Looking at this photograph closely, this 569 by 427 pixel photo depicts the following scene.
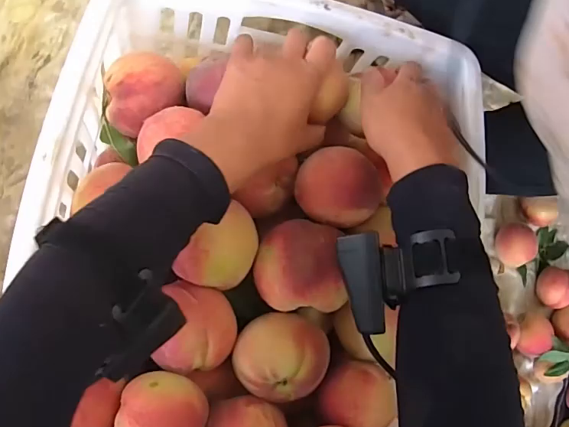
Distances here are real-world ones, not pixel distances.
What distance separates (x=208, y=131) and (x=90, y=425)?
241 millimetres

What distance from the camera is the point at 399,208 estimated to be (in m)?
0.322

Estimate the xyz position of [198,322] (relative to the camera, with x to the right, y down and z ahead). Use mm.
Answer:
(-65, 83, 348)

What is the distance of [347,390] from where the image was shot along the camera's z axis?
1.218 ft

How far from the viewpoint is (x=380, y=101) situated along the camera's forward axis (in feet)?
1.196

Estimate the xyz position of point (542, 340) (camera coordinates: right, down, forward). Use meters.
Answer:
(0.416, 0.193, 0.647)

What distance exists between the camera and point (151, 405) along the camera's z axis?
12.30 inches

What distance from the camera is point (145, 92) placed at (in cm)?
37.9

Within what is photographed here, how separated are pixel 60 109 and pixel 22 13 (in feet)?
1.588

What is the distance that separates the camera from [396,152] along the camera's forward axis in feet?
1.089

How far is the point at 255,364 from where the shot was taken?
1.140ft

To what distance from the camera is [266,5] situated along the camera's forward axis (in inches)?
14.75

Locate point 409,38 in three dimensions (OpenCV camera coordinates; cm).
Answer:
(11.5, -15.9, 39.6)

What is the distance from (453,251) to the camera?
0.283 meters
